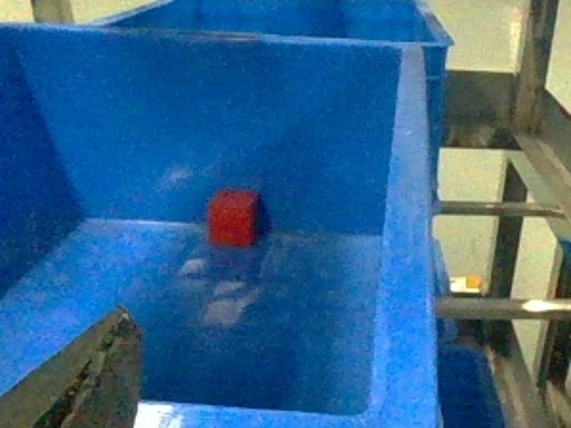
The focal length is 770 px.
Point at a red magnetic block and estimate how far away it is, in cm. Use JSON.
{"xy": [232, 209], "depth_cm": 62.8}
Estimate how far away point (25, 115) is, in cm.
63.9
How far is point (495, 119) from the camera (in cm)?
108.9
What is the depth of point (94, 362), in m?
0.08
